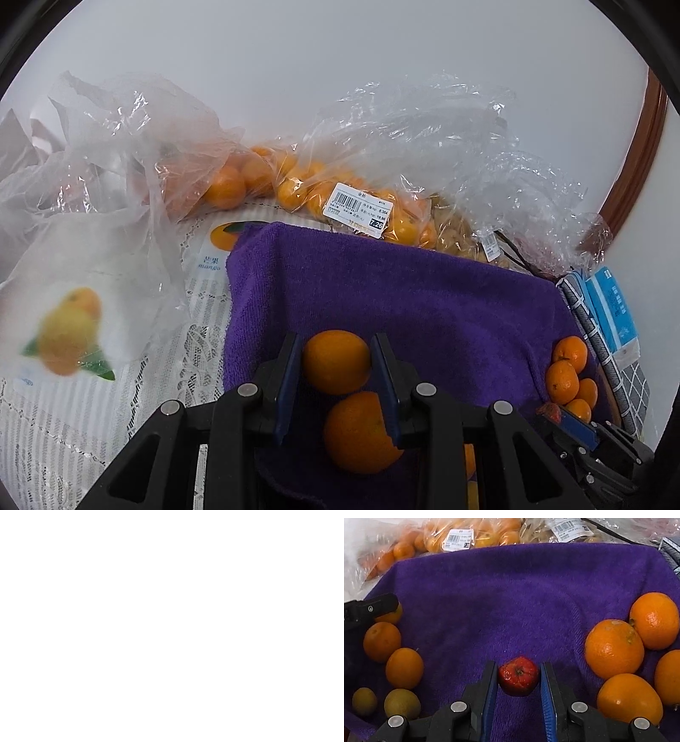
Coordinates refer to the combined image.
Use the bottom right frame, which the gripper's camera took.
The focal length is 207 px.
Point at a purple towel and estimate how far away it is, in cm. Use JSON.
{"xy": [515, 595], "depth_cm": 20.4}
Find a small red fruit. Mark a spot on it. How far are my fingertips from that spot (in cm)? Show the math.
Where the fingertips would meet: pixel (520, 671), depth: about 12.9 cm
Small red fruit: pixel (518, 676), depth: about 10.7 cm
Forward = object depth - fingertip depth = 10.7 - 12.9 = -2.2 cm
Right of the fingertips: about -0.1 cm
Down from the fingertips: about -0.4 cm
Total distance = sqrt(forward^2 + right^2 + down^2) = sqrt((-2.2)^2 + (-0.1)^2 + (-0.4)^2) = 2.2 cm
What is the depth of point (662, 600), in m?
0.122
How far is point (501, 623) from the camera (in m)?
0.181
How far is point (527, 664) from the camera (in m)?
0.113
